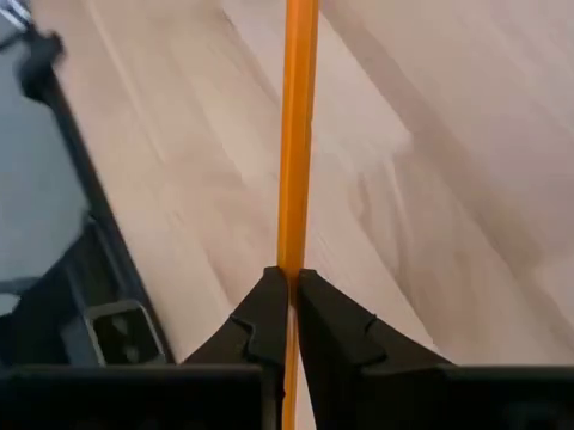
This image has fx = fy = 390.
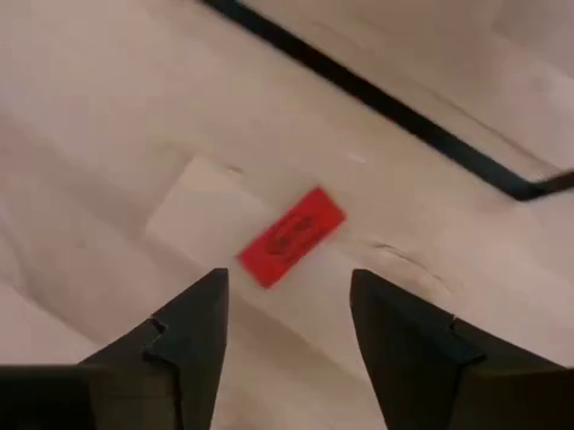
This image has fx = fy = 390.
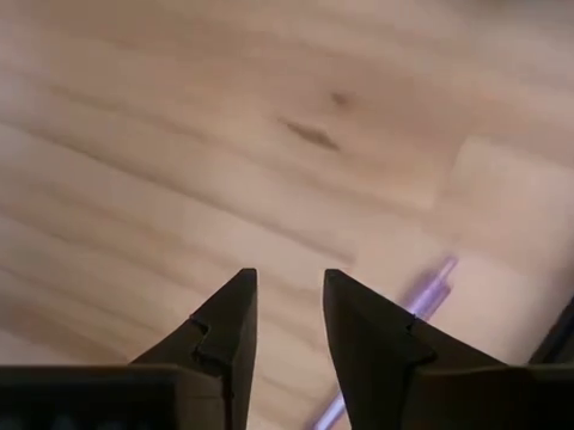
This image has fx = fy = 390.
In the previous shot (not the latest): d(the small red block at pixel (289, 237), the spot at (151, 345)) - 11.3 cm
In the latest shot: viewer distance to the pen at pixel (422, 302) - 19.5 cm
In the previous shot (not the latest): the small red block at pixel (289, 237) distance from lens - 17.1 cm
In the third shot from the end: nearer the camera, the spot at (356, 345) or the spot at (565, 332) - the spot at (356, 345)
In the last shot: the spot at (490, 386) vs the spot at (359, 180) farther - the spot at (359, 180)
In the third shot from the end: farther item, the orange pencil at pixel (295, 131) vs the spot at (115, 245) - the spot at (115, 245)
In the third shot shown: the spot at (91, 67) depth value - 19.8 cm
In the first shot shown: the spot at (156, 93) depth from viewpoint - 26.6 cm
